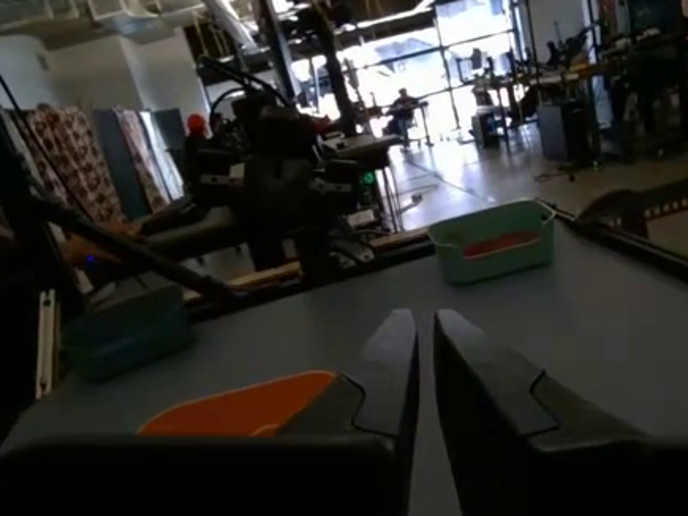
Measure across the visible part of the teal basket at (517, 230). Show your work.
Real size ≈ 14.7 cm
Opposite edges: (437, 255), (552, 228)
Size in pixels = √((552 − 437)² + (255 − 228)²) = 118 px
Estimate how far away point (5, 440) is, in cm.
54.0
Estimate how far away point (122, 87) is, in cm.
459.0
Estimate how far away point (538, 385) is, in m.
0.07
